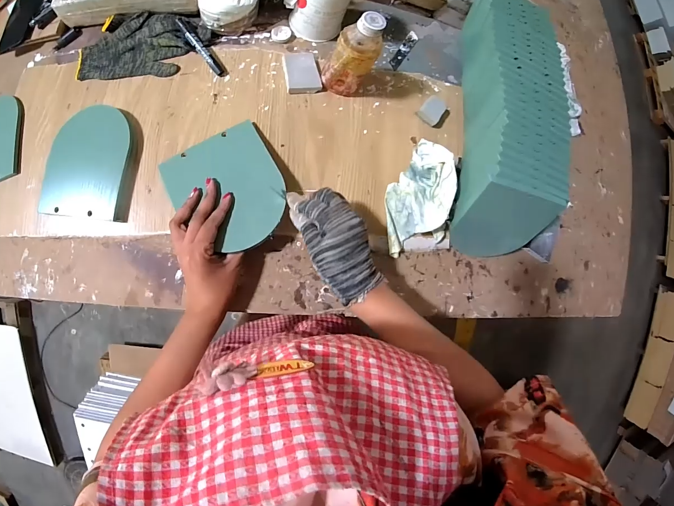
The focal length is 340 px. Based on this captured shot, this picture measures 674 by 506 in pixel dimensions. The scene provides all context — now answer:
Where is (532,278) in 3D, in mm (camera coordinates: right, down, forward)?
(396, 42, 607)

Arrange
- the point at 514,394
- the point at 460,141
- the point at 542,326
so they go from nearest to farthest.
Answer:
1. the point at 514,394
2. the point at 460,141
3. the point at 542,326

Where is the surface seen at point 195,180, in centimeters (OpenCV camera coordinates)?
(-18.6, -9.9, 42.0)

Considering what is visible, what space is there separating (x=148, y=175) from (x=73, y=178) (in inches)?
4.71

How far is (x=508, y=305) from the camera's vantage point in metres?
0.586

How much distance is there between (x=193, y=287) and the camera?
0.383 metres

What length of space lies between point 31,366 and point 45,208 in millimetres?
1342

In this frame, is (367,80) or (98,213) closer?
(98,213)

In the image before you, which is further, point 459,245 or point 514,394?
point 459,245

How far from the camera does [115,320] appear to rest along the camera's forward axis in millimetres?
1153

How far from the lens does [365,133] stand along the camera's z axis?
0.501 metres

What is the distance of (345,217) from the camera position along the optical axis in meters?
0.377

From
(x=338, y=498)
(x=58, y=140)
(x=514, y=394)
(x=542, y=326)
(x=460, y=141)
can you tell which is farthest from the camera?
(x=542, y=326)

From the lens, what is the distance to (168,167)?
1.377 feet

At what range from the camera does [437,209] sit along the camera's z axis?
46.9cm

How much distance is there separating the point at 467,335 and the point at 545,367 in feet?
2.485

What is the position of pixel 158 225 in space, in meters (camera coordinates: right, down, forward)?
(-0.249, -0.044, 0.433)

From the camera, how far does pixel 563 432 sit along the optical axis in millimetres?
223

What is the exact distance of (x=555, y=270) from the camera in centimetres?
62.5

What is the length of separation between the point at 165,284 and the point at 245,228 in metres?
0.148

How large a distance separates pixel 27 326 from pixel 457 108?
178.9cm

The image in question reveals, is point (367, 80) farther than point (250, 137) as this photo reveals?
Yes

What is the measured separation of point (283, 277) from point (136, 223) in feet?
0.745
